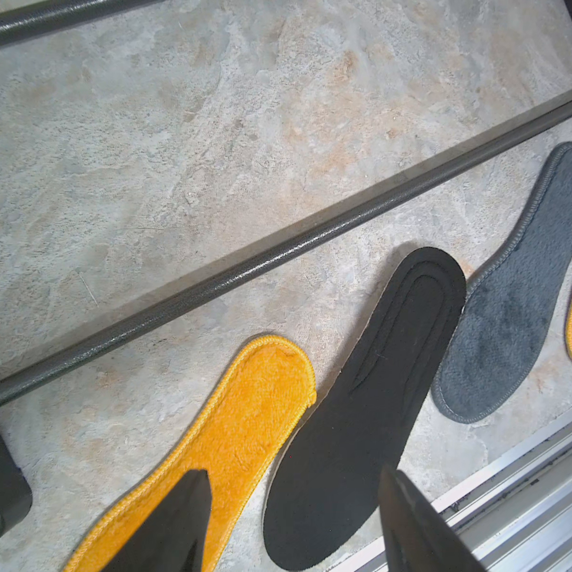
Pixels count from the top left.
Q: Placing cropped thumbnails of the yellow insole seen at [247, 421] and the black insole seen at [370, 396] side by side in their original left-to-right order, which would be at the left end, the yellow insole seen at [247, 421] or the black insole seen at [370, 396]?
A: the yellow insole
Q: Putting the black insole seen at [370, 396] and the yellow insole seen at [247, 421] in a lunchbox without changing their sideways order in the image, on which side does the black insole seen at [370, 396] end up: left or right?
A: right
